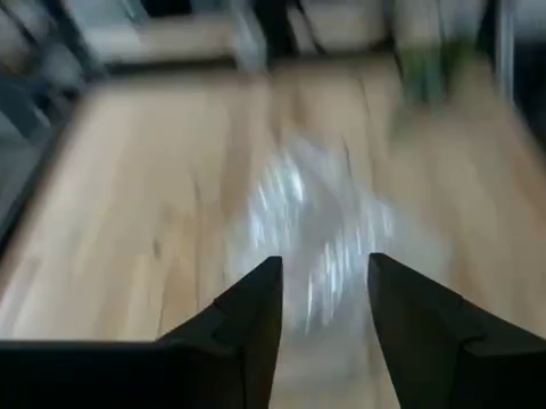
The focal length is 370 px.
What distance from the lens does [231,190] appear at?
1.630ft

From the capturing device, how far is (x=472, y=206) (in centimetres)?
43.1

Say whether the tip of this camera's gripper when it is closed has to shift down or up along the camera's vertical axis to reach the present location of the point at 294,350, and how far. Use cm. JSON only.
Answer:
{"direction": "down", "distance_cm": 12.9}

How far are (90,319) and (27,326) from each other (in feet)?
0.240

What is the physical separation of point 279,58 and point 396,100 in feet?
0.731

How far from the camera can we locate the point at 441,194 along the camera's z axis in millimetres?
446

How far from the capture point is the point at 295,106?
0.570m

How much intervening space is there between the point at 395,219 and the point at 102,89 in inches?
21.45

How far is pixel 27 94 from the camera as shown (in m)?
0.661

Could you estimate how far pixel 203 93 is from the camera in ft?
2.024

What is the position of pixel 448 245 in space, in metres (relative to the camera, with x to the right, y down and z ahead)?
(0.201, 0.047, 0.408)

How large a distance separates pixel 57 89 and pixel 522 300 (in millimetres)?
769

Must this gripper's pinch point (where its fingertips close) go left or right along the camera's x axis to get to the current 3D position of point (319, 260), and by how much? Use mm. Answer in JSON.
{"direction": "right", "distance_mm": 37}

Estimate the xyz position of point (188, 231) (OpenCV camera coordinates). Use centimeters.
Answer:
(-10.6, 3.4, 47.0)

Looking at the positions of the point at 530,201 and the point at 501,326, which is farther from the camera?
the point at 530,201

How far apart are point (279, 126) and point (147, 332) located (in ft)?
1.074

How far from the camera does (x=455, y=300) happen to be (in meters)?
0.071

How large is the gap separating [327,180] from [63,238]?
1.154 feet

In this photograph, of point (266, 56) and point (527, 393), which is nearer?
point (527, 393)

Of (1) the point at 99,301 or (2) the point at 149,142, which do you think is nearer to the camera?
(1) the point at 99,301

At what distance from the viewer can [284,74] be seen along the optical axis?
2.026 ft

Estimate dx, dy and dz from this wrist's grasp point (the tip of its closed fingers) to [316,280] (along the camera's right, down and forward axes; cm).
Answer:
(3.3, 6.5, 30.1)

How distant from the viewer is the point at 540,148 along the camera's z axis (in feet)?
1.519

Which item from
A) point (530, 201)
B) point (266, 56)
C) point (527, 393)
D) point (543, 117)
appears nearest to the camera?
point (527, 393)

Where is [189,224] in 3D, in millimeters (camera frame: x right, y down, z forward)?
(-106, 25, 476)

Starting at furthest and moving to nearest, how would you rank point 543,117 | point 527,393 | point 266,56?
point 266,56
point 543,117
point 527,393

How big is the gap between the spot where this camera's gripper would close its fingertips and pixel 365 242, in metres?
0.331
